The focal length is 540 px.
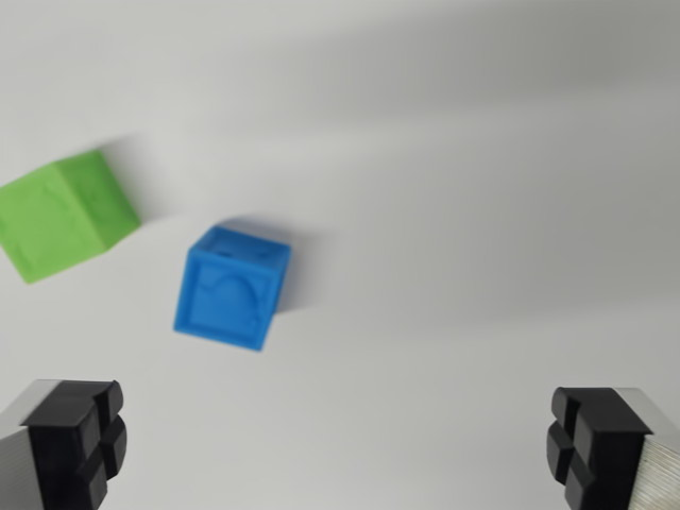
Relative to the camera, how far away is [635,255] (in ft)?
1.17

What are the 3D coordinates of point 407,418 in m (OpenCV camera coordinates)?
(0.043, 0.119, 0.398)

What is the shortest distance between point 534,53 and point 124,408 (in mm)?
367

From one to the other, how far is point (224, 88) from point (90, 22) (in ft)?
0.28

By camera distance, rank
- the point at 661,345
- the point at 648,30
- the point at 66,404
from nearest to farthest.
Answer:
the point at 66,404, the point at 648,30, the point at 661,345

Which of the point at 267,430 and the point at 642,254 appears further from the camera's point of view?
the point at 267,430

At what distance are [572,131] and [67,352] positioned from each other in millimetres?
370

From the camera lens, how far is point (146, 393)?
0.39m

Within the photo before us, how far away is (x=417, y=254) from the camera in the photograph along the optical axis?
35.9 centimetres

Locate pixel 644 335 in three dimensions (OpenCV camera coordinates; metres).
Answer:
(0.205, 0.054, 0.375)

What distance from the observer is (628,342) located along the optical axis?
377 mm

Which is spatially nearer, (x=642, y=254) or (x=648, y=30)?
(x=648, y=30)

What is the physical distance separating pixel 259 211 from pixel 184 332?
0.09 meters

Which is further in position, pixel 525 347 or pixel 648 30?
pixel 525 347

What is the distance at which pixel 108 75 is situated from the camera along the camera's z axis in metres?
0.33

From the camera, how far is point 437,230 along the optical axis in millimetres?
354

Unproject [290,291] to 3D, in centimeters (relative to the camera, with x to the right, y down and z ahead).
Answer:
(-4.0, 2.4, 36.8)

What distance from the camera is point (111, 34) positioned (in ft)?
1.05

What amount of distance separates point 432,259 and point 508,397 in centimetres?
12.1

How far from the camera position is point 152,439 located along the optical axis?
40.6 cm

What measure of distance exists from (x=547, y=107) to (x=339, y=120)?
5.00 inches

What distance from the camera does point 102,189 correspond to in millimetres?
327

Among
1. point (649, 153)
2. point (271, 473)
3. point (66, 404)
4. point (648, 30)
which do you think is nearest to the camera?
point (66, 404)
